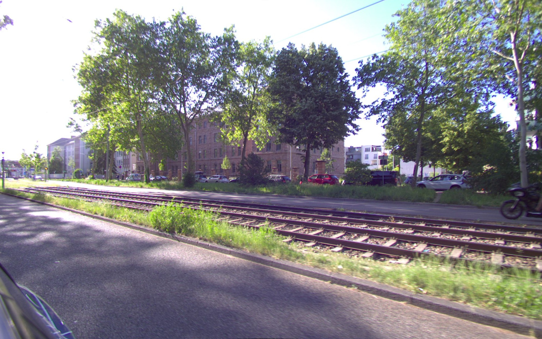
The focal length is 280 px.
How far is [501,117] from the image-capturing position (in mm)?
30044

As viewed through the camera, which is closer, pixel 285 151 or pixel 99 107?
pixel 99 107

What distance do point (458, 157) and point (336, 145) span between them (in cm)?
1556

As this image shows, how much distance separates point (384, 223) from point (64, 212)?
41.5 ft

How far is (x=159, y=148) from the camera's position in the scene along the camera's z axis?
139ft

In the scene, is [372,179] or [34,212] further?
[372,179]

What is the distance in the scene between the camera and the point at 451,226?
28.0 feet

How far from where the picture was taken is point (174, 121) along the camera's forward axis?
42.2m

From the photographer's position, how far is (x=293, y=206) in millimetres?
14612

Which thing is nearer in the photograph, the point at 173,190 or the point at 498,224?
the point at 498,224

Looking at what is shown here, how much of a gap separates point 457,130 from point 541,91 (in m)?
13.2

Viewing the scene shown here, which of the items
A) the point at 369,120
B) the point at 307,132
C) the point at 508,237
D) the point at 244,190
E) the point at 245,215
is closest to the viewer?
the point at 508,237

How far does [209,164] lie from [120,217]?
62512 millimetres

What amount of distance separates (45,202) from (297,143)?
19080 millimetres

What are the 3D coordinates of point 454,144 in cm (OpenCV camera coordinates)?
(2020, -248, 3027)

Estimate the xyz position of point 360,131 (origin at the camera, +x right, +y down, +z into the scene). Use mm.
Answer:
(9455, -3658, 28561)

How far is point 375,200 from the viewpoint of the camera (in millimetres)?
17713

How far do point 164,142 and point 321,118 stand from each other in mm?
28098

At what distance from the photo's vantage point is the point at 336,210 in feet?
39.6

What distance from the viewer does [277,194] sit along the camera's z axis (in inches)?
893

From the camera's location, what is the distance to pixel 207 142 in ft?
237

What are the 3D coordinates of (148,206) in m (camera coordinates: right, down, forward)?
(-6.11, 1.90, 14.52)

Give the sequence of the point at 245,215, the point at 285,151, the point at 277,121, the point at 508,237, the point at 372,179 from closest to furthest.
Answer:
1. the point at 508,237
2. the point at 245,215
3. the point at 372,179
4. the point at 277,121
5. the point at 285,151
